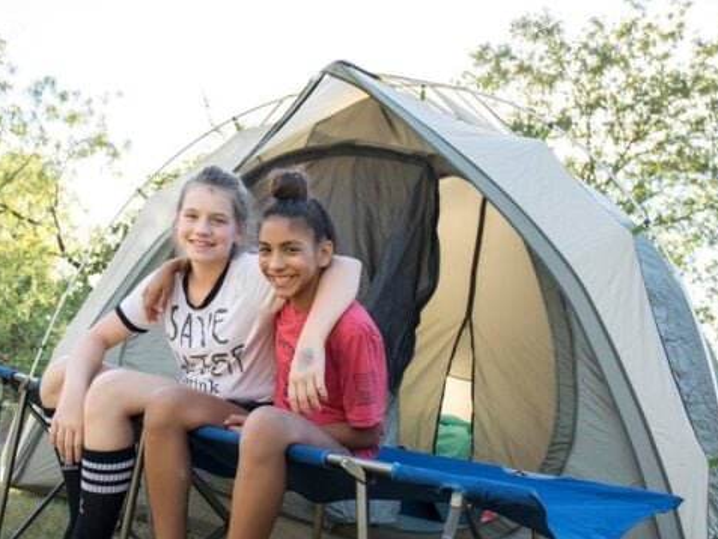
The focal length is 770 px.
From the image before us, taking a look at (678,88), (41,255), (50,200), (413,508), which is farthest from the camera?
(678,88)

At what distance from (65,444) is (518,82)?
8.27 m

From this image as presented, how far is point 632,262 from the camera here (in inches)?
79.2

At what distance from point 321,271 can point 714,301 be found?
302 inches

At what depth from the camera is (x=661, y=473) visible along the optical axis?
6.17 feet

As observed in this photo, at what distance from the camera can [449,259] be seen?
3180 mm

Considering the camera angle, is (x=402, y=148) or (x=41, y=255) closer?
(x=402, y=148)

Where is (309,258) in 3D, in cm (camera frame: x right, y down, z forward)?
(-11, -3, 172)

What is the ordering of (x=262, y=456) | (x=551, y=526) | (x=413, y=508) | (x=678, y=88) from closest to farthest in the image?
(x=551, y=526), (x=262, y=456), (x=413, y=508), (x=678, y=88)

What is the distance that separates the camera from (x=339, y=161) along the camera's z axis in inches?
109

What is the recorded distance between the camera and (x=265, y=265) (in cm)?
174

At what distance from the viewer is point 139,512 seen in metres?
2.63

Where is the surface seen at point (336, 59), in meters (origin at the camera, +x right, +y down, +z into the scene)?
(-0.06, -0.60, 2.19)

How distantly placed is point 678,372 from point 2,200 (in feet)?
16.9

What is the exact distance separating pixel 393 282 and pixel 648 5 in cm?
768

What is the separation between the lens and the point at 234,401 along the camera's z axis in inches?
75.5

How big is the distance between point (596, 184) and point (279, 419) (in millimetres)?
7311

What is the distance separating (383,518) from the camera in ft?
7.24

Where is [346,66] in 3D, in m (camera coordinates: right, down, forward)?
(-0.03, -0.58, 2.19)

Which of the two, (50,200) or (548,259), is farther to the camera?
(50,200)

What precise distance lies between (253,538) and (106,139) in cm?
554

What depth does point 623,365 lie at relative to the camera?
193cm
